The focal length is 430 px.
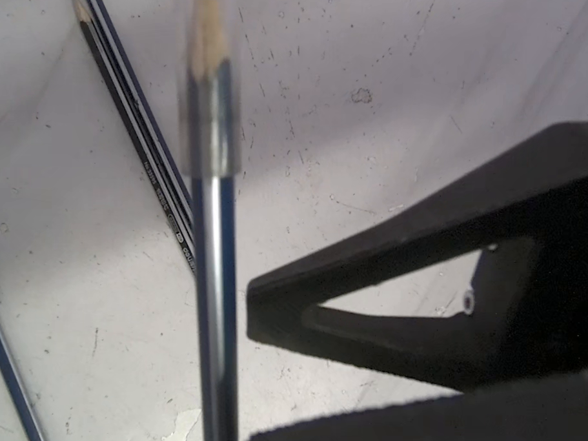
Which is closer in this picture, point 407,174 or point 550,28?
point 407,174

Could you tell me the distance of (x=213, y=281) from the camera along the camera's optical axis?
2.80 inches

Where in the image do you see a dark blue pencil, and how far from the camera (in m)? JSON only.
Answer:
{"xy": [217, 281], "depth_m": 0.071}

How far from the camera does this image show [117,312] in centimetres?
20.8

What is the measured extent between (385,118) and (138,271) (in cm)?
17.7

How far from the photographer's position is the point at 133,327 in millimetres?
211

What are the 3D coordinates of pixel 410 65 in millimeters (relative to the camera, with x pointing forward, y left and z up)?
(305, -71, 92)

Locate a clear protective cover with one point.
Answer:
(209, 46)

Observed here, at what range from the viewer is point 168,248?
0.733ft

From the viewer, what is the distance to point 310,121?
269 mm

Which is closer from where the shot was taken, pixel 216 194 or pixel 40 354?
pixel 216 194

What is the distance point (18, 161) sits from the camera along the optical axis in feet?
0.642

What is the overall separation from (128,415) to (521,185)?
0.645ft

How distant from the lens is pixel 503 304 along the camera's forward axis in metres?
0.109

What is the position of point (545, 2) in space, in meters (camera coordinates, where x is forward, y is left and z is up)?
(0.365, -0.178, 0.146)

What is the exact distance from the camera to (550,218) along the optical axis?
3.72 inches

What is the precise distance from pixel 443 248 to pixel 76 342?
18.0 cm

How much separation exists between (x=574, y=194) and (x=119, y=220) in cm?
18.7

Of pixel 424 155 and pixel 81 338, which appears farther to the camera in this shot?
pixel 424 155
